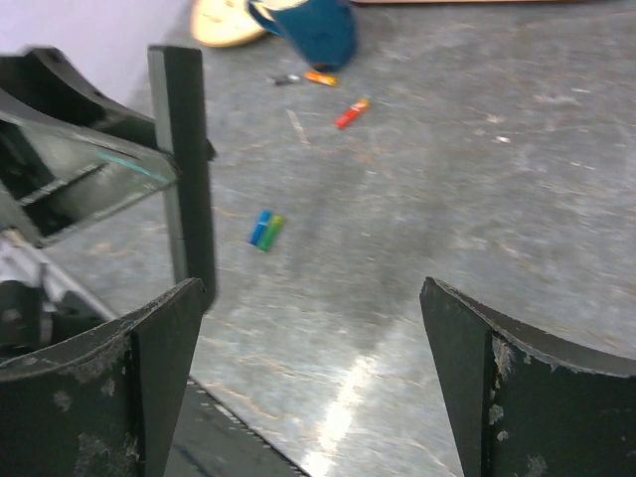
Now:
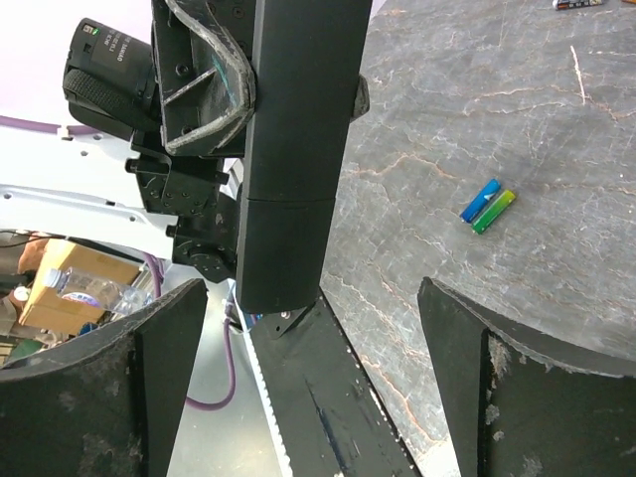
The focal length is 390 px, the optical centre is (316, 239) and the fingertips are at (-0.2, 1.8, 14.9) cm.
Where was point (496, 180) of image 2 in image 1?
[266, 210]
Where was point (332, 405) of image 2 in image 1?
[188, 436]
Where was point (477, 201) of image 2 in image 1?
[257, 228]
